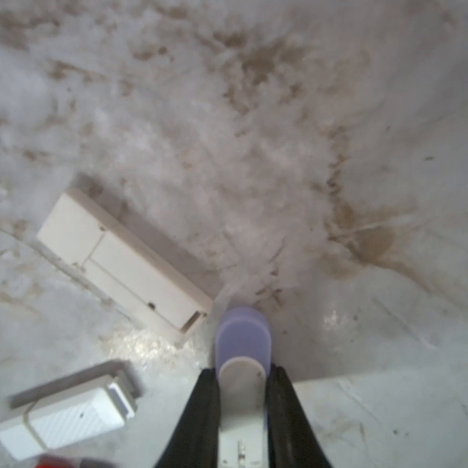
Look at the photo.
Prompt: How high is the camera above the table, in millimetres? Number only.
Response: 82

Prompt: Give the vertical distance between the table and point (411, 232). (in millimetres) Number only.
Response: 0

